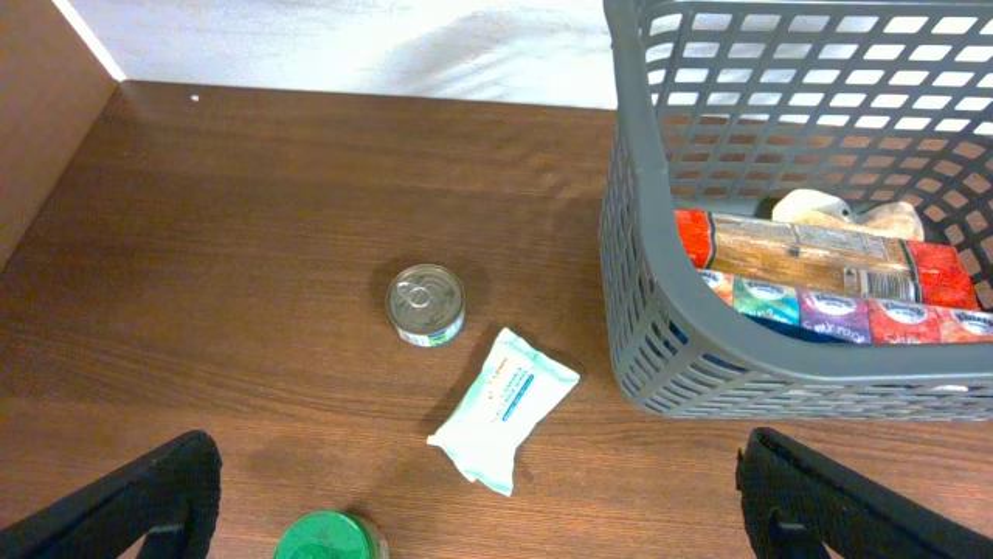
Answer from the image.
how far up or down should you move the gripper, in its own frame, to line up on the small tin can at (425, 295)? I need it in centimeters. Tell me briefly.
Go 15.5 cm down.
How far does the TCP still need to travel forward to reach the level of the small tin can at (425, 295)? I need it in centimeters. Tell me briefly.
Something like 35.8 cm.
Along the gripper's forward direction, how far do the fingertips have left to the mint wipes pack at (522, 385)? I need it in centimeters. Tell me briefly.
29.1 cm from the fingertips.
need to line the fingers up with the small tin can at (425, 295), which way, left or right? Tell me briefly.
My answer: left.
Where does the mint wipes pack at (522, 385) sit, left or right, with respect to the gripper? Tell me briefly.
Looks like right.
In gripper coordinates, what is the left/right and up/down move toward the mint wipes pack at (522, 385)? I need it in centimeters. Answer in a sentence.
It's 2.2 cm right and 21.0 cm down in the gripper's frame.
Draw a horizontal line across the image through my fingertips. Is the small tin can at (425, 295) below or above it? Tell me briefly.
In the image, the small tin can at (425, 295) is above the fingertips.
